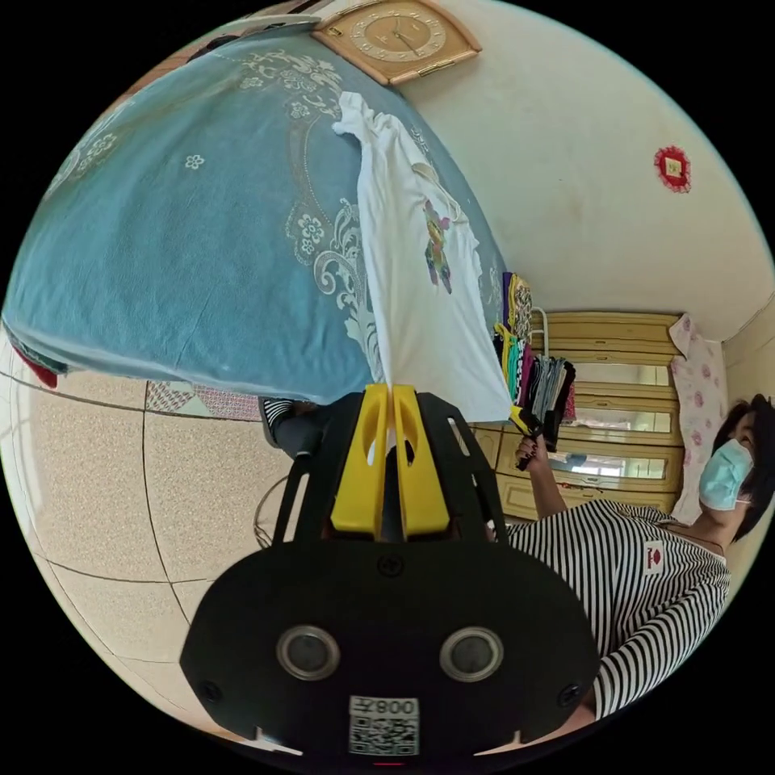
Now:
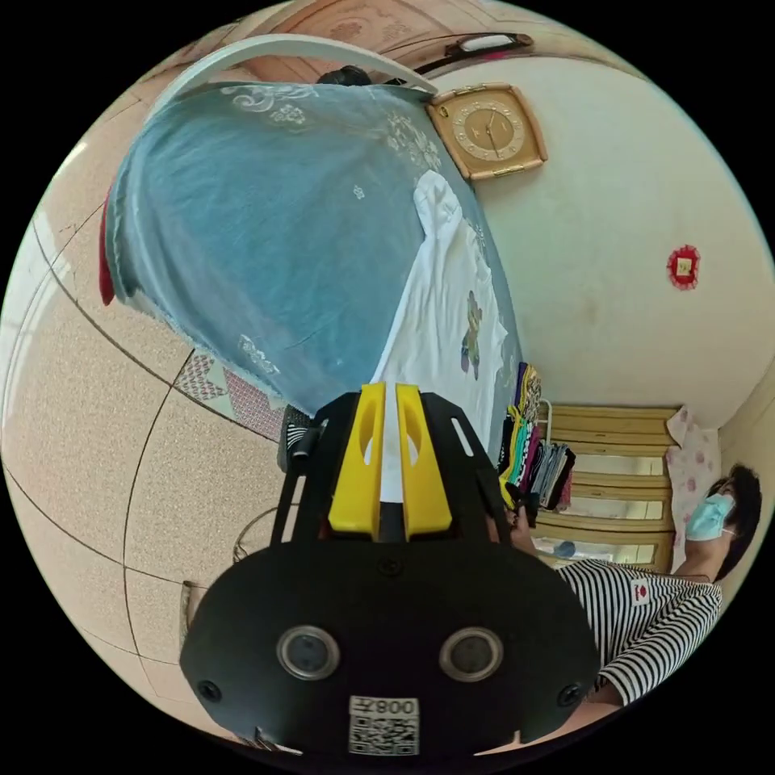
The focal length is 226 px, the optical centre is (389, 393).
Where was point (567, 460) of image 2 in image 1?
[567, 374]
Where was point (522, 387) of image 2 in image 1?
[509, 300]
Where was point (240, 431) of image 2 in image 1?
[221, 424]
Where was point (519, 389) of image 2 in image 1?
[506, 303]
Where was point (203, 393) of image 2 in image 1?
[173, 404]
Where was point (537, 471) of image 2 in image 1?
[536, 388]
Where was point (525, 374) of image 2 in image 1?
[511, 285]
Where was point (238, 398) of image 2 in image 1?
[207, 394]
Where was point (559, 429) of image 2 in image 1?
[556, 337]
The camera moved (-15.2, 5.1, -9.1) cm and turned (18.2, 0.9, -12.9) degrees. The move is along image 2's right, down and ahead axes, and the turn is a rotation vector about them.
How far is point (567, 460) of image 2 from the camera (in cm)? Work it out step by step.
Same point in image 1: (567, 374)
Lens distortion: too large to triangulate
Estimated depth ≈ 137.6 cm
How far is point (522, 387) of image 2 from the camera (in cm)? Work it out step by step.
Same point in image 1: (509, 300)
Lens distortion: too large to triangulate
Estimated depth ≈ 171.5 cm
